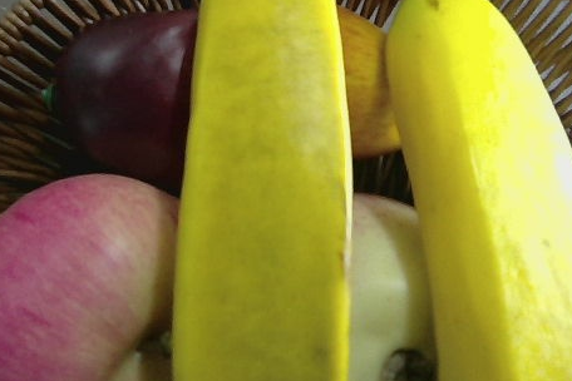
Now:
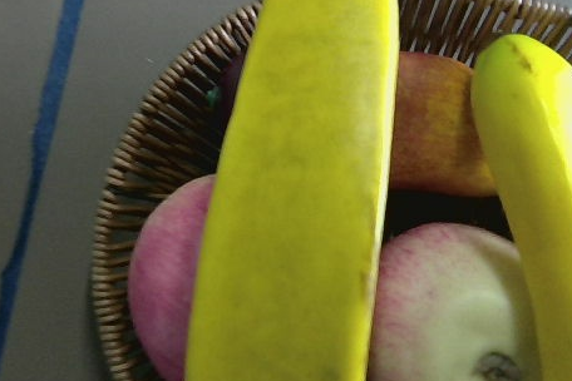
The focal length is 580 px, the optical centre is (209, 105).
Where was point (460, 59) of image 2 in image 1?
[364, 13]
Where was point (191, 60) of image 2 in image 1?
[39, 4]
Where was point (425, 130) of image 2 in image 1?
hidden
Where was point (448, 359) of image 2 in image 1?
hidden
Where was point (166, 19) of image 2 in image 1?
out of view
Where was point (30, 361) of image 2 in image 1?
out of view
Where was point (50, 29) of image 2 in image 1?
out of view
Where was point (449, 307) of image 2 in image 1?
hidden
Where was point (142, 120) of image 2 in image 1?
out of view
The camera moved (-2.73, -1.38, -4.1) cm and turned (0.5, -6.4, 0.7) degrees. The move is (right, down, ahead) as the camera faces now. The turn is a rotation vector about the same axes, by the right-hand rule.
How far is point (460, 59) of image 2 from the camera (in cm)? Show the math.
Same point in image 1: (364, 13)
Lens distortion: small
Without the rotation = (364, 13) rotated by (-0.5, 6.4, -0.7) degrees = (434, 13)
Parallax in y = 13 - 59 = -46 px
Pixels from centre = 13 - 105 = -92 px
Depth = (focal length * move down - pixels from centre * move ahead) / parallax = (580 * (-1.38) - (-92) * (-4.1)) / (-46) = (-800.4 - 377.2) / (-46) = -1177.6 / (-46) = 25.6 cm
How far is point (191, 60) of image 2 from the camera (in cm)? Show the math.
Same point in image 1: (39, 4)
Lens distortion: small
Without the rotation = (39, 4) rotated by (-0.5, 6.4, -0.7) degrees = (106, 13)
Parallax in x = 106 - 191 = -85 px
Pixels from centre = 106 - 209 = -103 px
Depth = (focal length * move right - pixels from centre * move ahead) / parallax = (580 * (-2.73) - (-103) * (-4.1)) / (-85) = (-1583.4 - 422.3) / (-85) = -2005.7 / (-85) = 23.6 cm
